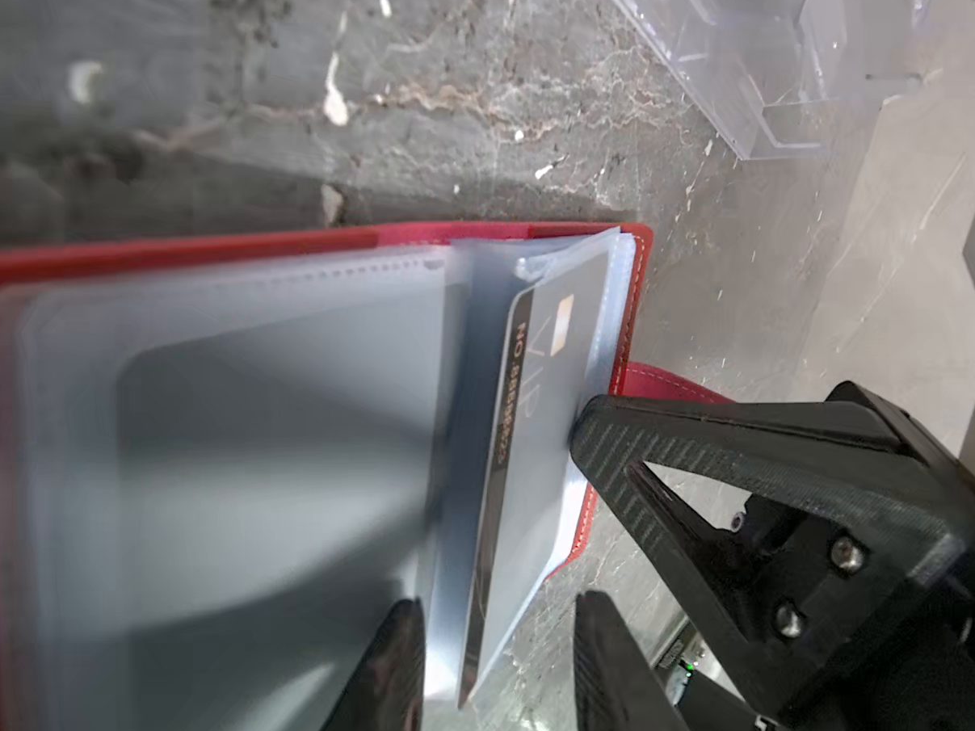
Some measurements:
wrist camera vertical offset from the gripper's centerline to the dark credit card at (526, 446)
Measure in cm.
Nudge it 1.3 cm up.
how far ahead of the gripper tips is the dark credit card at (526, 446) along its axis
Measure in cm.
Around 3.3 cm to go.
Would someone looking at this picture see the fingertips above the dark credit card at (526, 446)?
No.
